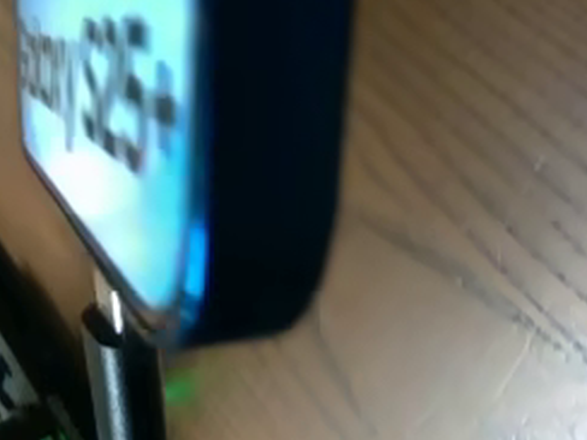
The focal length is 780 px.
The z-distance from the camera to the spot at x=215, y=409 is 317mm.
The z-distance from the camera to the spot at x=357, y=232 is 250mm.
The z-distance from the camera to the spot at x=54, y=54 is 69mm.
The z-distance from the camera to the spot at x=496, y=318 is 223mm.
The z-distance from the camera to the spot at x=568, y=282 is 208mm.
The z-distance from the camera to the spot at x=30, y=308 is 407mm.
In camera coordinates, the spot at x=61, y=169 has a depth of 69mm.
